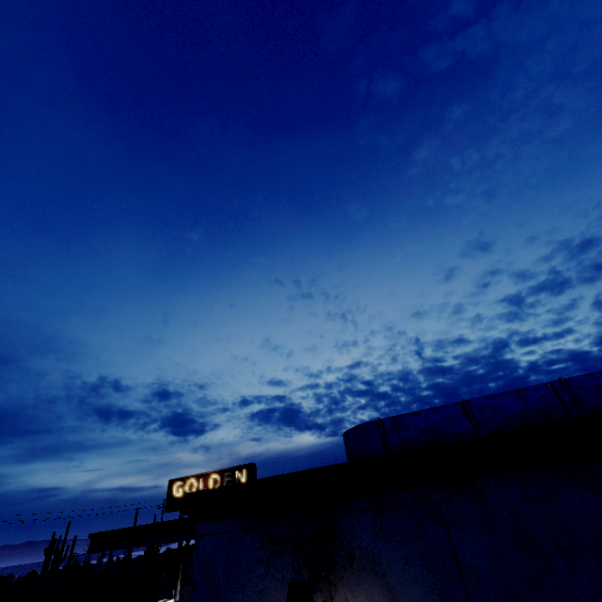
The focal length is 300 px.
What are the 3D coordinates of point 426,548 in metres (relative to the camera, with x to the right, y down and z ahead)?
(0.92, 1.81, 2.20)

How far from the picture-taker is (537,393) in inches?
129

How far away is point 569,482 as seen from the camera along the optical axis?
6.93 feet

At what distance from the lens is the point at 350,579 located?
2256mm

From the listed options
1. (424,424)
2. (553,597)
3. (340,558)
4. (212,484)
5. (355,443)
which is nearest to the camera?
(553,597)

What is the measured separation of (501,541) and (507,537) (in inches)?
1.8

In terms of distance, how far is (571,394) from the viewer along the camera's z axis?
3.15m

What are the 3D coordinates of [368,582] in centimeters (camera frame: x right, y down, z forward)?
(49, 207, 221)

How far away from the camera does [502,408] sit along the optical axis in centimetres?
331

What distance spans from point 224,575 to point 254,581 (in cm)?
29

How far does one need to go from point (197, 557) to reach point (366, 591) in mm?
1520

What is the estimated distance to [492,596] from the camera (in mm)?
1961

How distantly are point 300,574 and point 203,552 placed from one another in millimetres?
942

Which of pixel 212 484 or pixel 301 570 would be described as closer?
pixel 301 570

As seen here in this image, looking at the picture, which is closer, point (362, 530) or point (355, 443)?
point (362, 530)

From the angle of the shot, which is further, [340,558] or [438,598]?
[340,558]

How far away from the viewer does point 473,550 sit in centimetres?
210

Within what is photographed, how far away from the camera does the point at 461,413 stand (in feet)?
11.2

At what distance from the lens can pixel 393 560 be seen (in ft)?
7.30

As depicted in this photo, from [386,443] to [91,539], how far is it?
19.0 metres

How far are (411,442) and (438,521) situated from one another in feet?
4.02

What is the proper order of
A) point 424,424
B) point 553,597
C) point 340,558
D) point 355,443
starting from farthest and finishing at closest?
point 355,443 → point 424,424 → point 340,558 → point 553,597

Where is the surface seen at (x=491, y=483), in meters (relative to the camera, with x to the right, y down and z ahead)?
(1.43, 1.37, 2.26)
